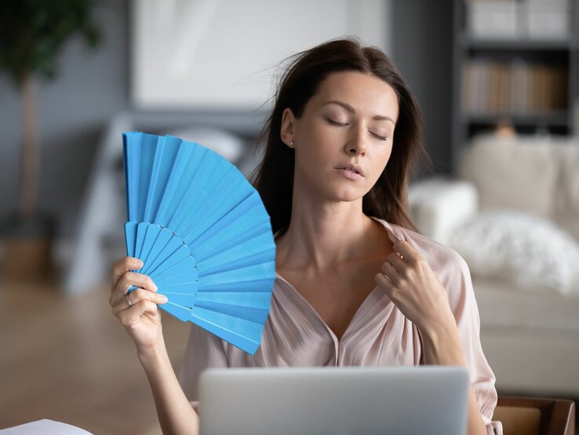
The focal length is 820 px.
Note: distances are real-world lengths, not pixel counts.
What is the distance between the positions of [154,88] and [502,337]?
3.66m

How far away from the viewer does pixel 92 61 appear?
5.97m

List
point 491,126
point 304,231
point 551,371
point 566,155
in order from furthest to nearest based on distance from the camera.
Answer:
point 491,126
point 566,155
point 551,371
point 304,231

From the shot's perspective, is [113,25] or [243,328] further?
[113,25]

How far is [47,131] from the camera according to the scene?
6074 mm

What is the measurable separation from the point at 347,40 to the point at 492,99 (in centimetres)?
416

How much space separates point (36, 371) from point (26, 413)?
1.84ft

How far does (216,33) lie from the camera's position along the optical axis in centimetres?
582

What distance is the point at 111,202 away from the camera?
17.8 feet

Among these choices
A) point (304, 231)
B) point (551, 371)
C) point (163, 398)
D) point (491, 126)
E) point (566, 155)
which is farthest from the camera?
point (491, 126)

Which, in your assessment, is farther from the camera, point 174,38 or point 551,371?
point 174,38

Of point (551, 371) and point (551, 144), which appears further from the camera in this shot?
point (551, 144)

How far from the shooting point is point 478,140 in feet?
13.3

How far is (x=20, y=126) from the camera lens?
6086 mm

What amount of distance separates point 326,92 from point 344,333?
37 cm

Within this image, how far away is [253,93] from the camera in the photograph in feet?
19.0

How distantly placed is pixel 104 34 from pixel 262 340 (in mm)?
5047

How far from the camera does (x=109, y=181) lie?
5336 mm

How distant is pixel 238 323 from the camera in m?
1.16

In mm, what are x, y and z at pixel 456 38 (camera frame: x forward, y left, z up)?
(5230, -1058, 1133)

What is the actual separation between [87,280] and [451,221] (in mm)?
2736

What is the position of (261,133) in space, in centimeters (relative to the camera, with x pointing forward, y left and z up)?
(146, 5, 15)

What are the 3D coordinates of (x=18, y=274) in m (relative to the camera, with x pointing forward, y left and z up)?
(5.55, 1.83, -0.38)
